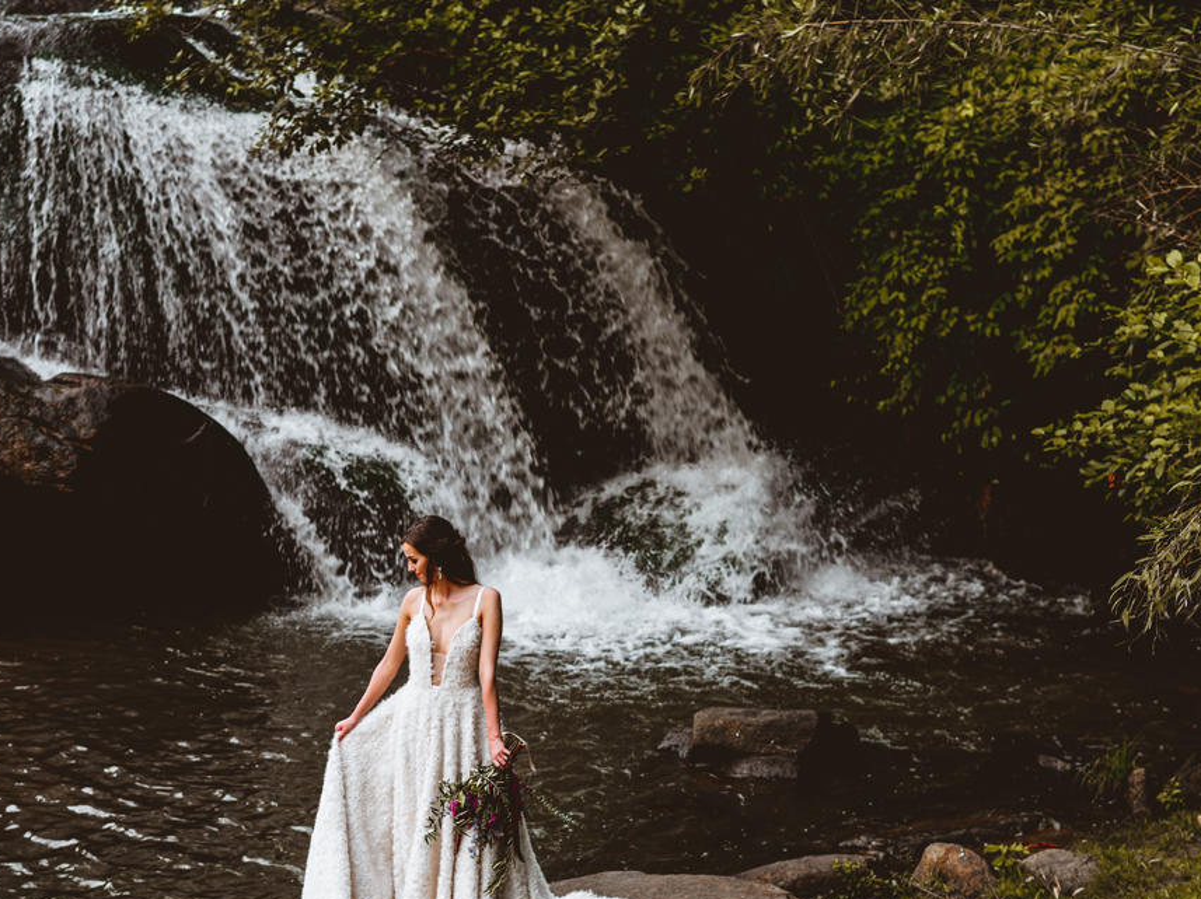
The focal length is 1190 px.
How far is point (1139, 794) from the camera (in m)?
7.92
